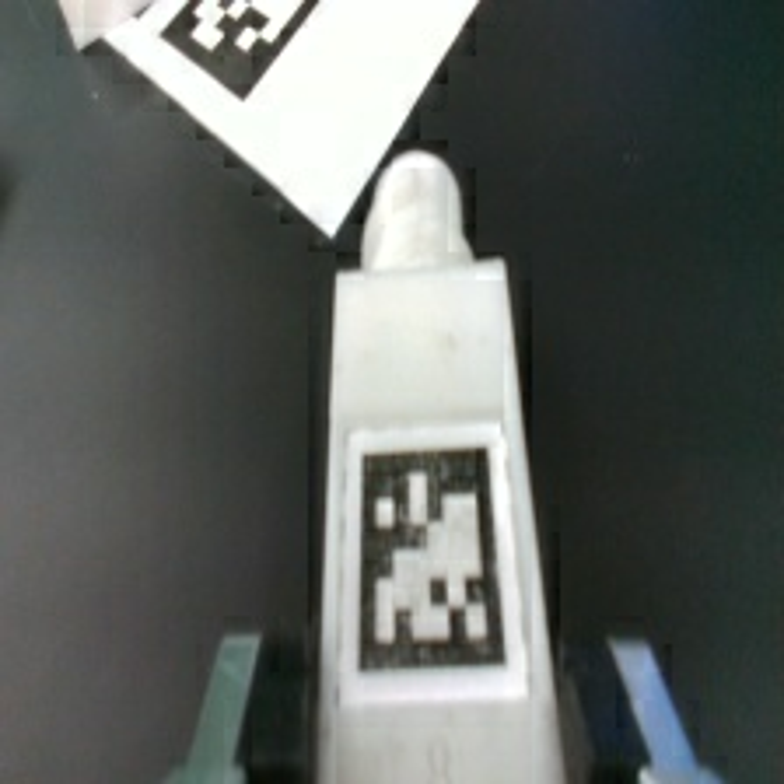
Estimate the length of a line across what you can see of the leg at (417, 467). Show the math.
Actual size ≈ 2.7 cm
Endpoints: (327, 467), (526, 467)
Size in the image = 526 - 327 = 199 px
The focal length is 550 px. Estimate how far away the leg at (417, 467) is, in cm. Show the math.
Distance = focal length × actual size / size in the image = 550 × 2.7 / 199 = 7.5 cm
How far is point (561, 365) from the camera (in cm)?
12.6
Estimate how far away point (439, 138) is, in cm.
16.0
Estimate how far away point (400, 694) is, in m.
0.07
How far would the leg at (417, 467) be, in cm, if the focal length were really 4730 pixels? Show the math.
Distance = focal length × actual size / size in the image = 4730 × 2.7 / 199 = 64.2 cm
